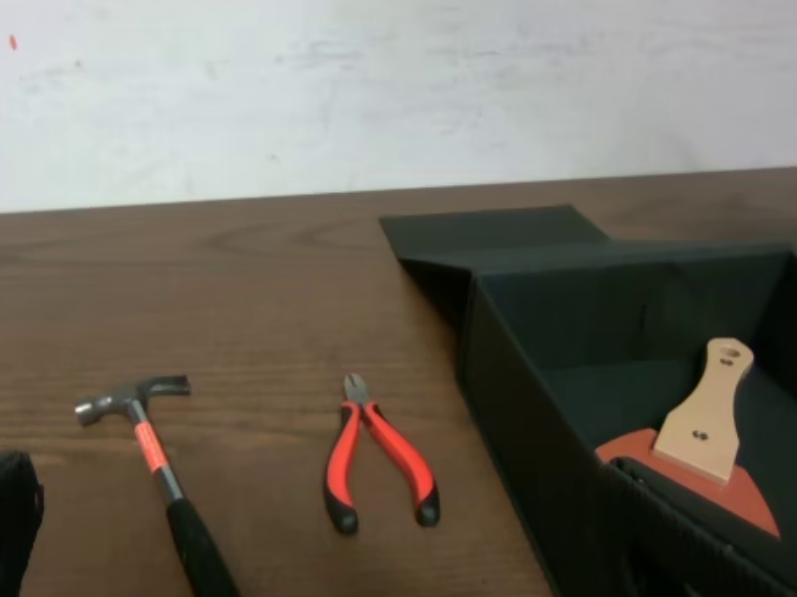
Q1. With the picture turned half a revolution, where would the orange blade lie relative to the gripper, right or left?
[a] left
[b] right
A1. a

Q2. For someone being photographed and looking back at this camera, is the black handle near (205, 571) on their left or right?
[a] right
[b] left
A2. a

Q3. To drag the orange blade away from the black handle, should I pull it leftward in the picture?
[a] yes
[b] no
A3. b

